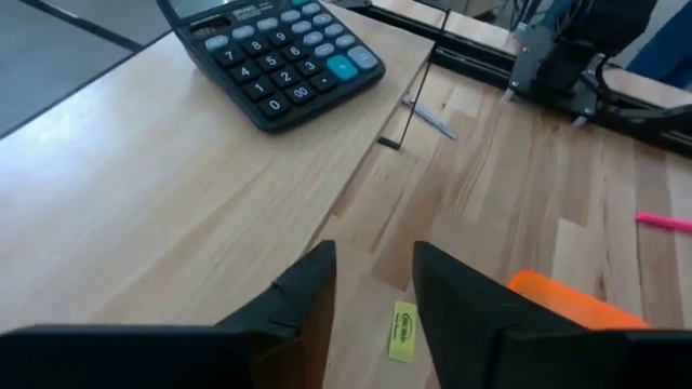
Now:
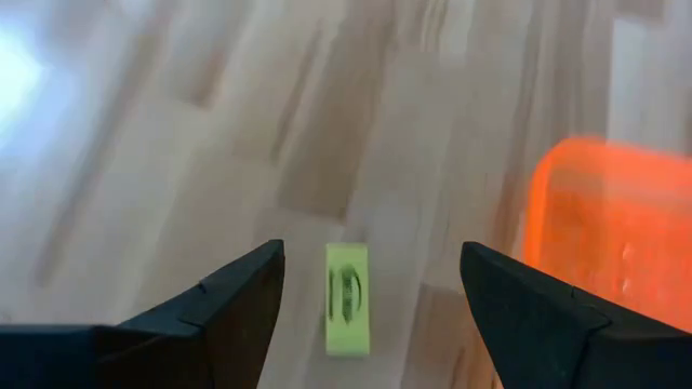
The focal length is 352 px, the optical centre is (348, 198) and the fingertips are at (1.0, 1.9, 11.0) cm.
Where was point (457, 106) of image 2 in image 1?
[471, 245]
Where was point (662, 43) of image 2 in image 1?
[585, 238]
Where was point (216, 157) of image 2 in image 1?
[341, 244]
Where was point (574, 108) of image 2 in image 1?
[533, 258]
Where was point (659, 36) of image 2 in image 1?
[583, 232]
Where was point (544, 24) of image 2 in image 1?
[521, 213]
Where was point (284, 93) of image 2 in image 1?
[381, 220]
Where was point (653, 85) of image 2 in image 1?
[578, 257]
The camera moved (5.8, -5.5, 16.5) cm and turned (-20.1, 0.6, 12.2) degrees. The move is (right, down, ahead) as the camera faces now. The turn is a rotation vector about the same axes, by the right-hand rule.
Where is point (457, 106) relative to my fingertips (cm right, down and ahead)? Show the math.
Match in image 1: (471, 245)
Lens distortion: small, but the parallax is too slight for a reliable depth
Depth by eye ≈ 20.2 cm
Right of the camera = (x − centre x) × depth / focal length = (457 − 348) × 20.2 / 352 = 6.3 cm
Down from the camera = (y − centre y) × depth / focal length = (106 − 198) × 20.2 / 352 = -5.3 cm
Offset = (right, down, depth) − fingertips = (6.3, -5.3, 20.2) − (1.0, 1.9, 11.0) = (5.3, -7.2, 9.2) cm
Is that point where the fingertips would close? no
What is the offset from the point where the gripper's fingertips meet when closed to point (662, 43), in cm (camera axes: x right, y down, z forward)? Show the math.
Match in image 1: (585, 238)
Lens distortion: small
Corrected for the turn = (585, 238) rotated by (20.1, -0.6, -12.2) degrees = (581, 60)
Disparity in x = 581 − 662 = -81 px
Pixels from centre = 581 − 348 = 233 px
Depth = (focal length × move right − pixels from centre × move ahead) / disparity = (352 × 5.8 − 233 × 16.5) / (-81) = (2041.6 − 3844.5) / (-81) = -1802.9 / (-81) = 22.3 cm
Right of the camera ≈ 20.2 cm
Down from the camera ≈ -9.9 cm
Offset = (right, down, depth) − fingertips = (20.2, -9.9, 22.3) − (1.0, 1.9, 11.0) = (19.2, -11.8, 11.3) cm
Is that point where the fingertips would close? no
